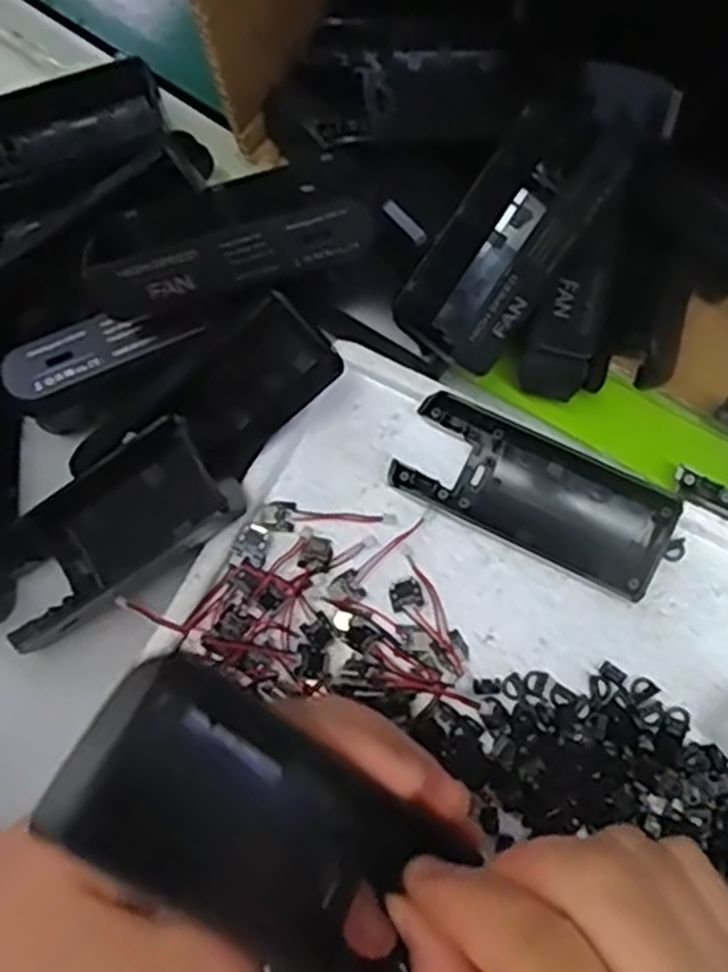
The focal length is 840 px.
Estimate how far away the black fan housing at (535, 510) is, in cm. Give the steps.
Opposite edges: (417, 411), (672, 534)
Physical size ≈ 11.4 cm
Size in pixels = √((672 - 417)² + (534 - 411)²) = 283 px
Distance = focal length × physical size / size in pixels = 840 × 11.4 / 283 = 33.8 cm
